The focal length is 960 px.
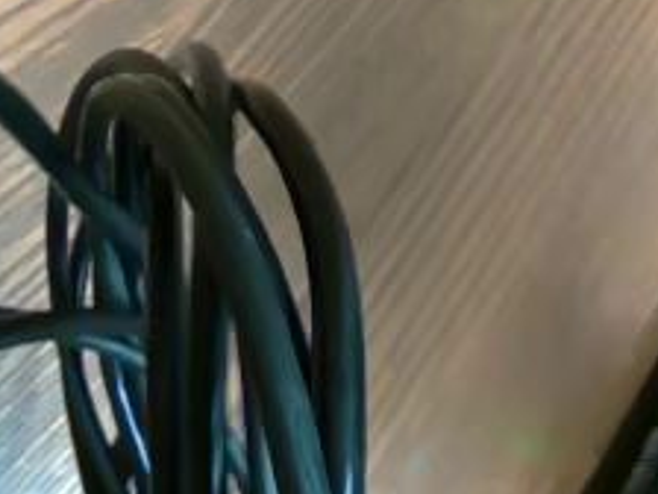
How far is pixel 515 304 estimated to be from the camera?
403mm

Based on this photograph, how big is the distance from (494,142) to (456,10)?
55mm

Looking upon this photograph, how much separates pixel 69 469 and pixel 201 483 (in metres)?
0.17

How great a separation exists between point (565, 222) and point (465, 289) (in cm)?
7.5

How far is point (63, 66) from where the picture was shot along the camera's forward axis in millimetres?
255

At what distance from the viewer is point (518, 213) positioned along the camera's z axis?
1.317 ft

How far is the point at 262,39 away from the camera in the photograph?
0.30m

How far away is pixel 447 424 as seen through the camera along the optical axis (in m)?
0.38

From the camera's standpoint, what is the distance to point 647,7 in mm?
466

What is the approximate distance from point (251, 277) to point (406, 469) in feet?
0.93

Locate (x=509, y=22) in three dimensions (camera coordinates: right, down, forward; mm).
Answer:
(73, -91, 391)

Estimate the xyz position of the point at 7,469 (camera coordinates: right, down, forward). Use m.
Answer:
(-0.084, 0.058, 0.249)

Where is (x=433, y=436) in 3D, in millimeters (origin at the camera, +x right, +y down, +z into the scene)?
(41, 74, 370)

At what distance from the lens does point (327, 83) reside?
322 millimetres

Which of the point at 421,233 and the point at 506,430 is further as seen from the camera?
the point at 506,430

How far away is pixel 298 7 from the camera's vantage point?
312mm

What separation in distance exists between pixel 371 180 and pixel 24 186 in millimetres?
130

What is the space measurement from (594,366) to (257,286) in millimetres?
390

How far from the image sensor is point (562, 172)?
42.3 centimetres
